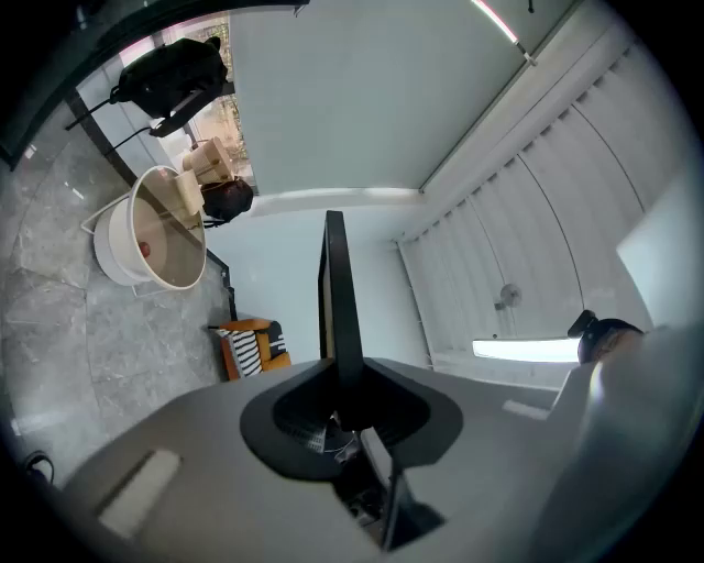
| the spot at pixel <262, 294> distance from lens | 2.06m |
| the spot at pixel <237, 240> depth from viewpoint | 1.46m |
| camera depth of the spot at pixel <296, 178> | 1.22m |
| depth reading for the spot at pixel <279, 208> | 1.30m |
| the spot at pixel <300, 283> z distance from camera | 2.22m |
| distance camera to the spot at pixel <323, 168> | 1.20m |
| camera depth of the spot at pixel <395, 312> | 2.46m |
